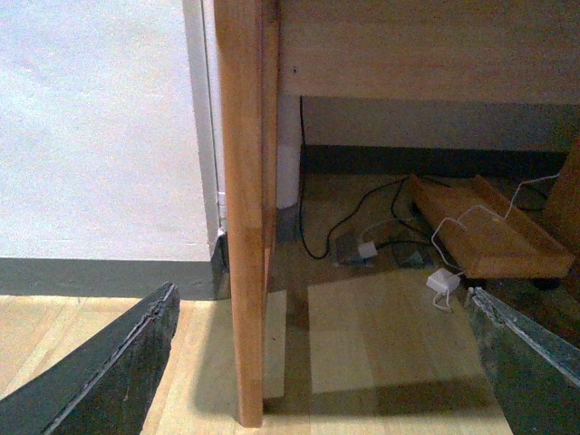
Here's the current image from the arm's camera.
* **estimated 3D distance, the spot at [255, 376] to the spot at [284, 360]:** 0.203 m.
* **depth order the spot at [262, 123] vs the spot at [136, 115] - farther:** The spot at [136, 115].
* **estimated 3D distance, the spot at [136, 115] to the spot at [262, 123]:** 0.363 m.
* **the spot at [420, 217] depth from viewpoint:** 1.211 m.
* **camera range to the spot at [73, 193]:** 0.668 m.
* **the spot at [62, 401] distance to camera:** 0.060 m.
